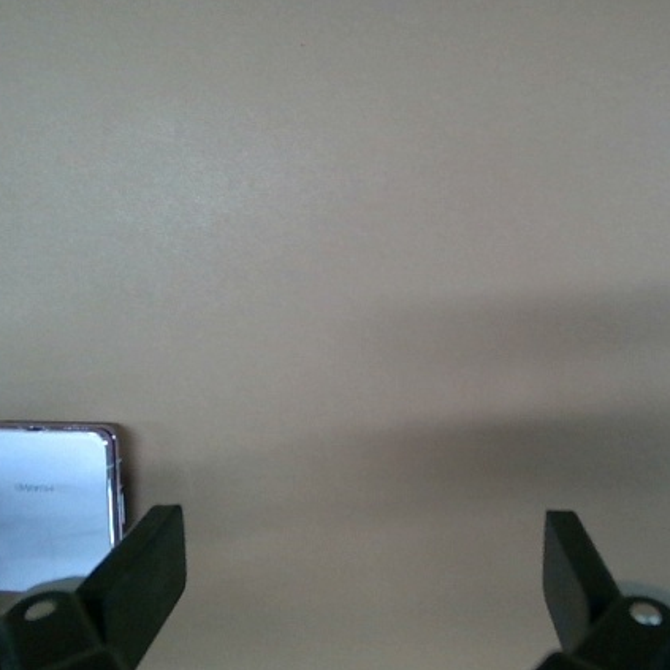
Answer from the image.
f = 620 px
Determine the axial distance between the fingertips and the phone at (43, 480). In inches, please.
5.2 in
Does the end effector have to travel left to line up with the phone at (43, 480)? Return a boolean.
True
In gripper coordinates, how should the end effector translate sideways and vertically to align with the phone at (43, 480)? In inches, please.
Left 6.6 in, then down 1.7 in
